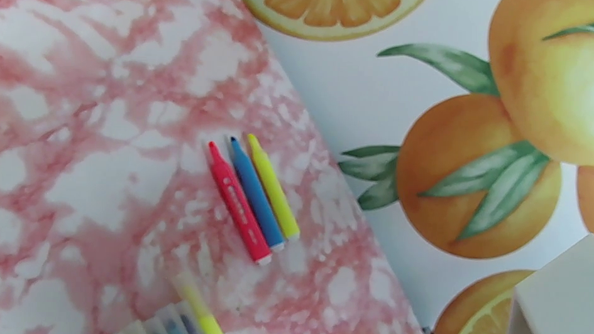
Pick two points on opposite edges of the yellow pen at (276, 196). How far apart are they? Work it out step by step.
Physical size ≈ 12.1 cm
Opposite edges: (250, 134), (294, 238)
Apparent size = √((294 − 250)² + (238 − 134)²) = 113 px
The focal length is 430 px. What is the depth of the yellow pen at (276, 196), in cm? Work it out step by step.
Depth = focal length × physical size / apparent size = 430 × 12.1 / 113 = 46.0 cm
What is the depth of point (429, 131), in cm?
61.1
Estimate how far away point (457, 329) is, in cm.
71.0
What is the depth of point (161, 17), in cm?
40.2
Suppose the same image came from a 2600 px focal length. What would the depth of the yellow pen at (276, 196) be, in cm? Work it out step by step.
Depth = focal length × physical size / apparent size = 2600 × 12.1 / 113 = 278.4 cm
